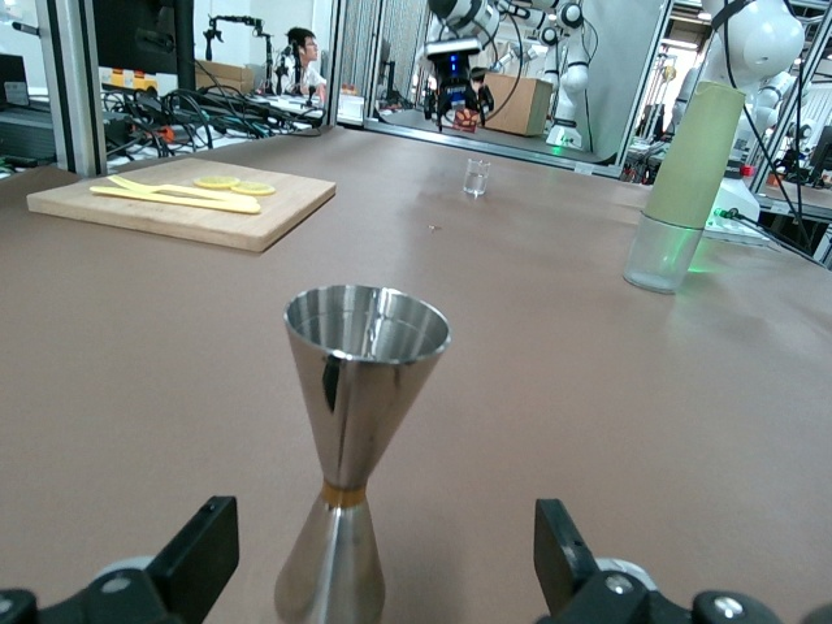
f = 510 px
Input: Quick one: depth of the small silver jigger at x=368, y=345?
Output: About 16.0 cm
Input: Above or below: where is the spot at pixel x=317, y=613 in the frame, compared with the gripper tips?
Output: Below
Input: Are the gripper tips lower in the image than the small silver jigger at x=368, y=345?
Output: Yes
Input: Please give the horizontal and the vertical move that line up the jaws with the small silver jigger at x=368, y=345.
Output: 0.6 cm left, 5.4 cm up
